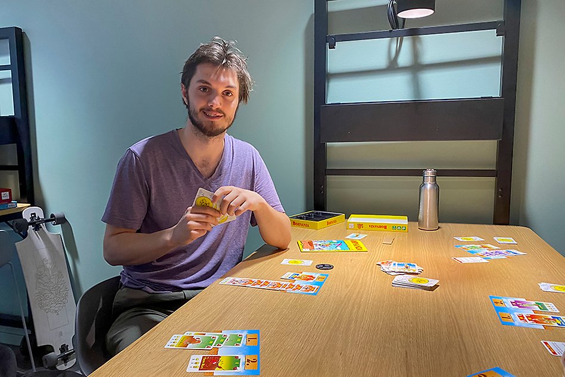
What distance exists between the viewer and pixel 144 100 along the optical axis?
231 centimetres

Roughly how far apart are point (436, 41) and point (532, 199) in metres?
0.80

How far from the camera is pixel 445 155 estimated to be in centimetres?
192

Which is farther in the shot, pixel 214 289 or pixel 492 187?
pixel 492 187

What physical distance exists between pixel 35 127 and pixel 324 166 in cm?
173

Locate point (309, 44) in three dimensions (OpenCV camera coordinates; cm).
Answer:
(13, -69, 204)

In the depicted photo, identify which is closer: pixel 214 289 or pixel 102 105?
pixel 214 289

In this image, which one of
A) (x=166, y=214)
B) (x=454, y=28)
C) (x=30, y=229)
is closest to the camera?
(x=166, y=214)

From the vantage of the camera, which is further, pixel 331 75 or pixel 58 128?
pixel 58 128

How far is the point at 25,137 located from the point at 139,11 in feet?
3.25

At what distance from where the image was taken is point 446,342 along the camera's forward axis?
0.80 metres

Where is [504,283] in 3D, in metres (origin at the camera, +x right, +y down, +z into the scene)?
(0.57, 0.24, 1.09)

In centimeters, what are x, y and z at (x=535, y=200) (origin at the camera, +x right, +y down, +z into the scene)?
(109, 5, 184)

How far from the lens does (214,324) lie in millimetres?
875

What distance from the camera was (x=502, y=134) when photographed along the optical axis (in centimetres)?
179

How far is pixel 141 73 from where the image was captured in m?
2.30

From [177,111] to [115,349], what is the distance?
4.58 feet

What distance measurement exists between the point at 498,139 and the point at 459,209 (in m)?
0.35

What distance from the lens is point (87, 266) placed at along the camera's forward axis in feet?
8.21

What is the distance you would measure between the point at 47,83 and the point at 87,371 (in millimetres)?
1906

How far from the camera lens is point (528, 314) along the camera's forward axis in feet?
2.96

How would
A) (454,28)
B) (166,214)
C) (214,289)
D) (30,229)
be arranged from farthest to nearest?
(30,229) → (454,28) → (166,214) → (214,289)

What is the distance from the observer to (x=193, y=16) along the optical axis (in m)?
2.20
